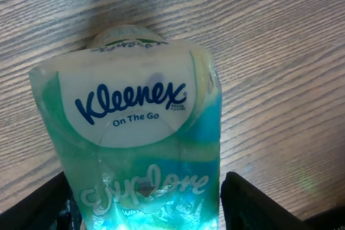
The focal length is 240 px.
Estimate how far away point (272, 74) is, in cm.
19.5
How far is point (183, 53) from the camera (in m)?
0.065
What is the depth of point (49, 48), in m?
0.161
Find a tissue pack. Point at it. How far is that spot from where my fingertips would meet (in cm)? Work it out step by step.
Where the fingertips would meet: pixel (148, 182), depth ≈ 9.5 cm
Tissue pack: pixel (138, 134), depth ≈ 6.7 cm
Ahead = object depth - fingertip depth = 6.7 - 9.5 = -2.8 cm
Right of the fingertips ≈ -0.2 cm
Down from the fingertips ≈ -2.3 cm
Total distance = √(ahead² + right² + down²) = √((-2.8)² + (-0.2)² + (-2.3)²) = 3.6 cm
